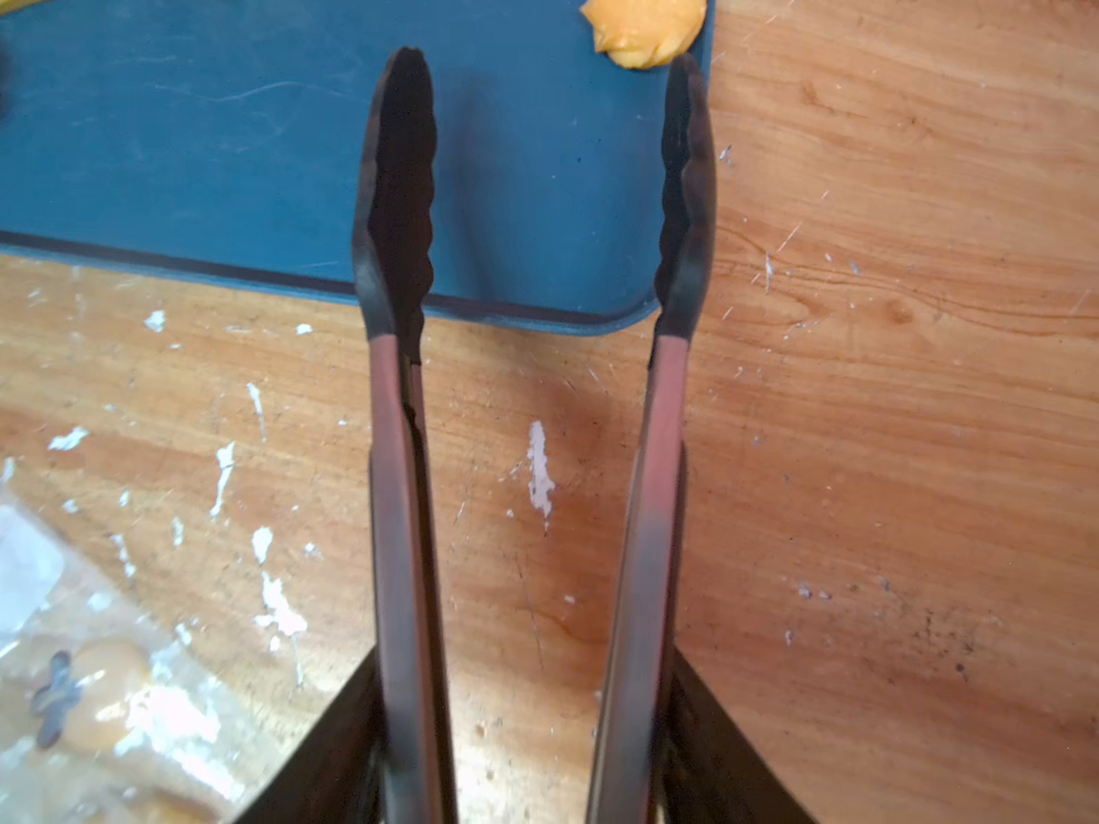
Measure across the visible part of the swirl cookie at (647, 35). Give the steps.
Real span ≈ 3.5 cm
Opposite edges: (593, 35), (698, 35)
Span in the image = 698 − 593 = 105 px
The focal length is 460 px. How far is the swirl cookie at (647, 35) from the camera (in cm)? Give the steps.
Distance = focal length × real span ÷ span in the image = 460 × 3.5 ÷ 105 = 15.3 cm
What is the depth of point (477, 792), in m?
0.137
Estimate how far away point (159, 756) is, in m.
0.137
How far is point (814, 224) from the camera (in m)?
0.169
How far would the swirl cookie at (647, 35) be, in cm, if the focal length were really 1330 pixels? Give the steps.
Distance = focal length × real span ÷ span in the image = 1330 × 3.5 ÷ 105 = 44.3 cm
